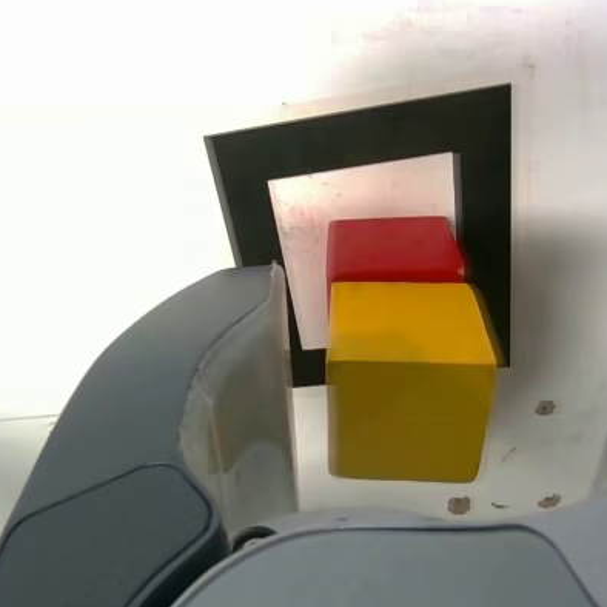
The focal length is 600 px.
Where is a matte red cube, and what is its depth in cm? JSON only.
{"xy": [410, 248], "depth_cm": 18.5}
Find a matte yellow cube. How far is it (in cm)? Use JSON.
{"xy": [407, 341], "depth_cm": 14.2}
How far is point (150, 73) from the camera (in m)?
0.190
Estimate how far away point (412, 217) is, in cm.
20.6
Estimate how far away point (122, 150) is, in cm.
20.4
